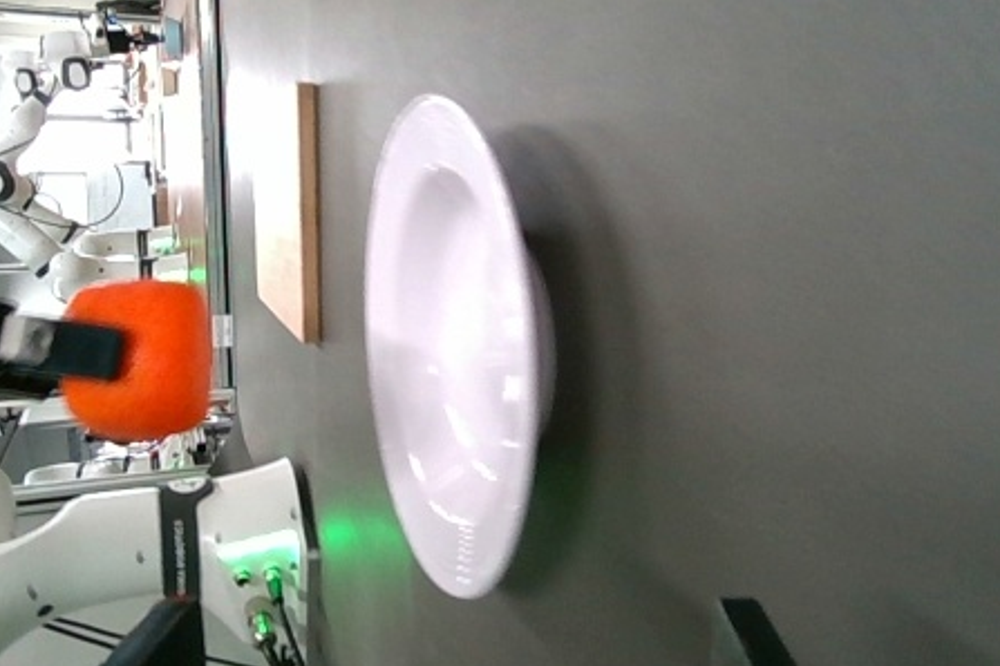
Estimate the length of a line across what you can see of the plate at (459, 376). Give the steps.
Real size ≈ 20.1 cm
Opposite edges: (447, 98), (471, 598)
Size in pixels = √((471 - 447)² + (598 - 98)²) = 501 px
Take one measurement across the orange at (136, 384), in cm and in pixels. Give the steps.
Real size ≈ 9.0 cm
Opposite edges: (136, 280), (136, 441)
Size in pixels = 441 - 280 = 161 px
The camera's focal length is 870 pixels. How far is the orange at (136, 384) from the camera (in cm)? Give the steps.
Distance = focal length · real size / size in pixels = 870 · 9.0 / 161 = 48.6 cm
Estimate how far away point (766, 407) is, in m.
0.23
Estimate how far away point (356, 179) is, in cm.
64.5
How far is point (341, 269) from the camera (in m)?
0.71
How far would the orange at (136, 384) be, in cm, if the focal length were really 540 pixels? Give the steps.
Distance = focal length · real size / size in pixels = 540 · 9.0 / 161 = 30.2 cm
